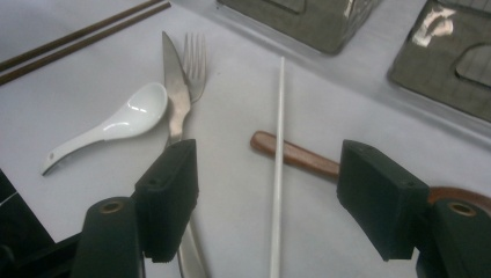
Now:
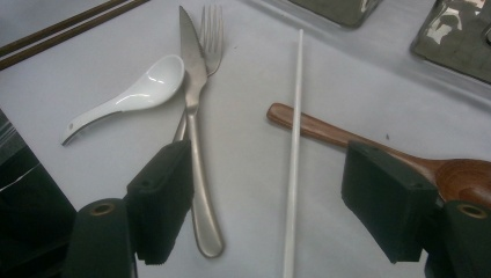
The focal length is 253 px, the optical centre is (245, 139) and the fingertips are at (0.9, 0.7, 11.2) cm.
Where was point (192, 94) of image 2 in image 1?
[176, 121]
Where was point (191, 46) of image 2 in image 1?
[174, 73]
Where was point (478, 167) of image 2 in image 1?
[453, 194]
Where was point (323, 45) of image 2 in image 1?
[304, 72]
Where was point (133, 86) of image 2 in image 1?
[115, 114]
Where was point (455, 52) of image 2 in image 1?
[428, 80]
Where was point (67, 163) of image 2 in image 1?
[48, 194]
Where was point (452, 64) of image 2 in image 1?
[426, 91]
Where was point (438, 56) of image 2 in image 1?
[413, 83]
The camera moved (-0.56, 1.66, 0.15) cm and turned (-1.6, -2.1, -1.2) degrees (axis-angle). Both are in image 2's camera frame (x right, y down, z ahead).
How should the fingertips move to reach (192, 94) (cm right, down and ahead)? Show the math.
Match in image 1: (176, 121)
Lens distortion: small
With the camera's turn undone = (176, 121) rotated by (1.6, 2.1, 1.2) degrees = (186, 113)
Disparity in y = 113 - 94 = 19 px
Pixels from centre = 113 - 139 = -26 px
Depth = (focal length × move down - pixels from centre × move ahead) / disparity = (253 × 1.66 - (-26) × 0.15) / 19 = (419.98 - (-3.9)) / 19 = 423.88 / 19 = 22.3 cm
Right of the camera = (x - centre x) × depth / focal length = (192 - 245) × 22.3 / 253 = -4.7 cm
Down from the camera = (y - centre y) × depth / focal length = (94 - 139) × 22.3 / 253 = -4.0 cm
From the fingertips = (right, down, depth) - fingertips = (-4.7, -4.0, 22.3) - (0.9, 0.7, 11.2) = (-5.6, -4.7, 11.1) cm
Would the fingertips close on that exact spot? no
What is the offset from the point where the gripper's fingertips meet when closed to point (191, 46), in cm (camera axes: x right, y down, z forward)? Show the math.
Match in image 1: (174, 73)
Lens distortion: small
With the camera's turn undone = (174, 73) rotated by (1.6, 2.1, 1.2) degrees = (185, 65)
Disparity in y = 65 - 46 = 19 px
Pixels from centre = 65 - 139 = -74 px
Depth = (focal length × move down - pixels from centre × move ahead) / disparity = (253 × 1.66 - (-74) × 0.15) / 19 = (419.98 - (-11.1)) / 19 = 431.08 / 19 = 22.7 cm
Right of the camera = (x - centre x) × depth / focal length = (191 - 245) × 22.7 / 253 = -4.8 cm
Down from the camera = (y - centre y) × depth / focal length = (46 - 139) × 22.7 / 253 = -8.3 cm
From the fingertips = (right, down, depth) - fingertips = (-4.8, -8.3, 22.7) - (0.9, 0.7, 11.2) = (-5.7, -9.0, 11.5) cm
Would the fingertips close on that exact spot? no
